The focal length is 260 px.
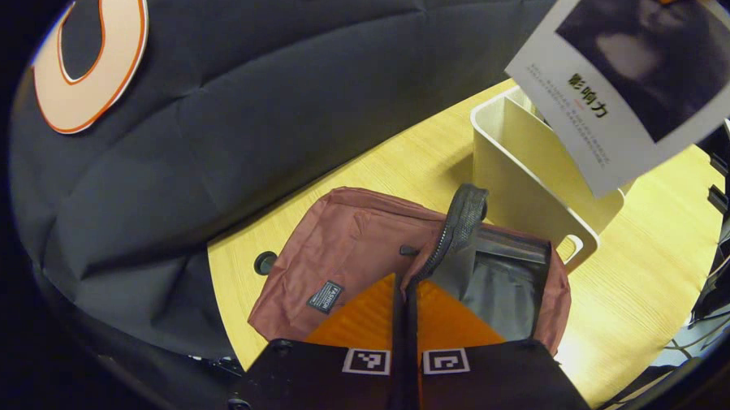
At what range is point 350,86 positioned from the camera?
14.49 inches

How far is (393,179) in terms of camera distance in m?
0.52

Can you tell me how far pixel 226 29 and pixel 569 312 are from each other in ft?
2.08

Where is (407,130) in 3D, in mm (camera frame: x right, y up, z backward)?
(98, 200, -582)

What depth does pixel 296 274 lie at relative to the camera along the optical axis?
0.34m

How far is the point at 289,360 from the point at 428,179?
47.4cm

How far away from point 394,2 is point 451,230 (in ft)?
1.23

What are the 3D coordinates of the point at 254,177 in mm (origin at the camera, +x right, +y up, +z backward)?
(-190, 48, -413)

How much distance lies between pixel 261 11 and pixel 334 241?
360mm

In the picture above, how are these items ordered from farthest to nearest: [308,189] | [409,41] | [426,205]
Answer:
[308,189], [426,205], [409,41]

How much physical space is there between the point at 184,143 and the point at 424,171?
43.9cm

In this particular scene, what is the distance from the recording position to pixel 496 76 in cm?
53.8

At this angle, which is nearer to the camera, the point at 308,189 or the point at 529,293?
the point at 529,293

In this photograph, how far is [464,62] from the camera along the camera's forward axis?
1.457 feet

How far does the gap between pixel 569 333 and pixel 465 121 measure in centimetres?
55.2

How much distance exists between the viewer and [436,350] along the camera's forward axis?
2.82 inches

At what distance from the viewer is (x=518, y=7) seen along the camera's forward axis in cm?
35.4

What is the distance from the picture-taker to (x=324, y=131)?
419 millimetres

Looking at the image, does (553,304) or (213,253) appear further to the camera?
(213,253)

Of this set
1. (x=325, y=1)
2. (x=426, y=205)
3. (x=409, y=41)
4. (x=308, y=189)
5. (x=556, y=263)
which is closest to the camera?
(x=325, y=1)

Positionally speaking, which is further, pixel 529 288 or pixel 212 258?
pixel 212 258

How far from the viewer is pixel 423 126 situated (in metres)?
0.58

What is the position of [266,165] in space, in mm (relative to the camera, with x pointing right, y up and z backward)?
(-165, 71, -407)
